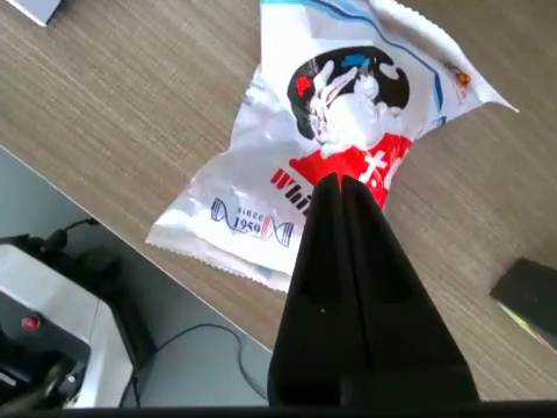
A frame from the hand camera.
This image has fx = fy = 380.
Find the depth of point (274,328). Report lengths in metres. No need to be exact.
~0.24 m
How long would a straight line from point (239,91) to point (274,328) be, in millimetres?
~150 mm
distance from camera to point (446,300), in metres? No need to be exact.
~0.24 m
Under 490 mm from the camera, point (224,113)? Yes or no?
Yes
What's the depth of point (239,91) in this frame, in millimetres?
~230 mm
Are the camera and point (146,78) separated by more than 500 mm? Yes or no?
No
